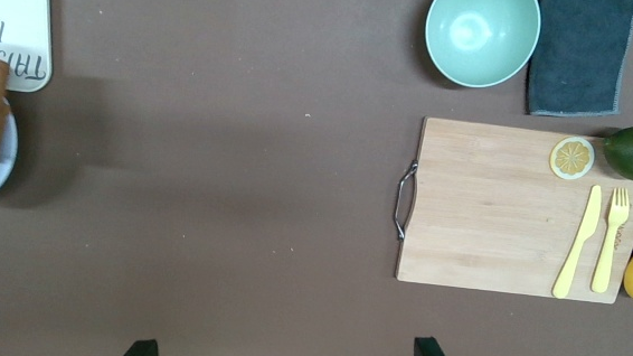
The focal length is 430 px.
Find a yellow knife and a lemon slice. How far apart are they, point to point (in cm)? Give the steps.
Yellow knife: at (588, 224), depth ≈ 60.2 cm
Lemon slice: at (574, 155), depth ≈ 57.6 cm
Offset in the image plane ≈ 10.2 cm
Depth offset = 60.2 - 57.6 = 2.6 cm
Total distance = √(offset in the image plane² + depth offset²) = √(10.2² + 2.6²) = 10.5 cm
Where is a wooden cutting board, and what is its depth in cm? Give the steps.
Location: (494, 219)
Edge pixels: (517, 292), (536, 131)
Apparent size = √((536 - 517)² + (292 - 131)²) = 162 px
Actual size ≈ 23.5 cm
Depth = focal length · actual size / apparent size = 430 · 23.5 / 162 = 62.4 cm
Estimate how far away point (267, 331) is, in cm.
66.1
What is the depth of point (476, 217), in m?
0.603
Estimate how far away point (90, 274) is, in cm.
63.7
